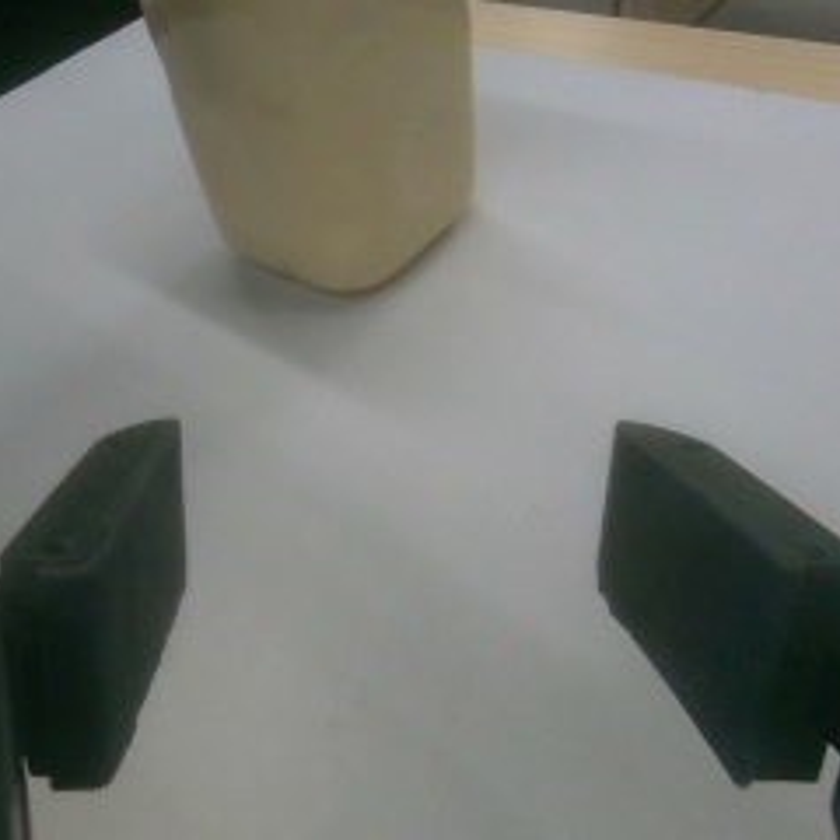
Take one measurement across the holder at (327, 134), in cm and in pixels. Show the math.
Real span ≈ 10.0 cm
Opposite edges: (190, 147), (474, 147)
Span in pixels = 474 - 190 = 284 px
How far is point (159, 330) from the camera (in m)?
0.289
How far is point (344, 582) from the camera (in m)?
0.202
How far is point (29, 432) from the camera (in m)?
0.264
